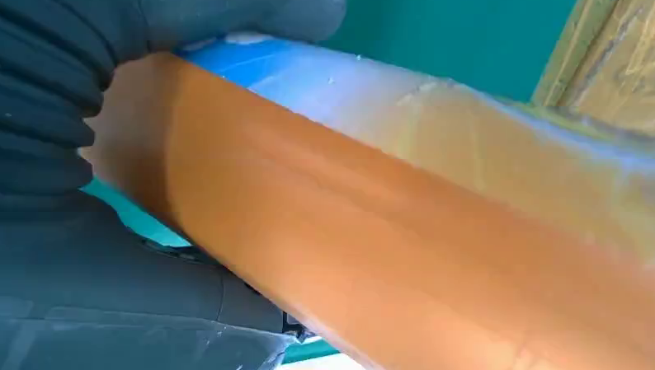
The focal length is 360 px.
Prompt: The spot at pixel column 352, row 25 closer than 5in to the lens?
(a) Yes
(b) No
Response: b

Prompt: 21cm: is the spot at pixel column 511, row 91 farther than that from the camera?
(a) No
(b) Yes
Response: b

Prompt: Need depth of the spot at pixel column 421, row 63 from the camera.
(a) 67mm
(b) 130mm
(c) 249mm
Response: c

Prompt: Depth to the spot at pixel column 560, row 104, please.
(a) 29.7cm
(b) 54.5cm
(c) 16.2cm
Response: a

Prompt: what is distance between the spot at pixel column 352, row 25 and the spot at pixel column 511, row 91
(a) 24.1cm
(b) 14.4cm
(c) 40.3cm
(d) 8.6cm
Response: b

